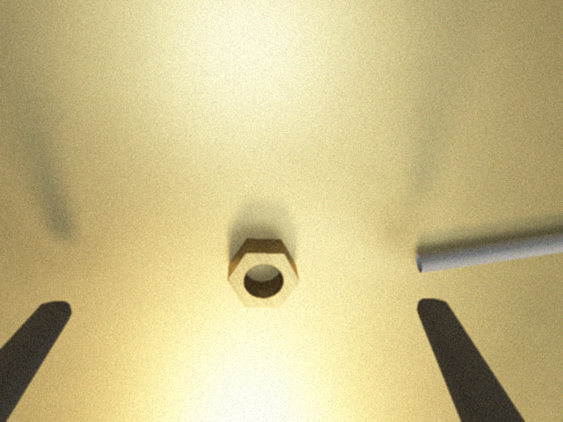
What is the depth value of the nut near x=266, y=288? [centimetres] 12.6 cm
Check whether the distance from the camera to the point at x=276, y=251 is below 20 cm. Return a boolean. true
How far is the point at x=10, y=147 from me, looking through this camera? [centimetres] 11.0 cm
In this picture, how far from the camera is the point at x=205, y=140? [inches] 4.4 in
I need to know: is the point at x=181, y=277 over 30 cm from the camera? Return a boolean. false
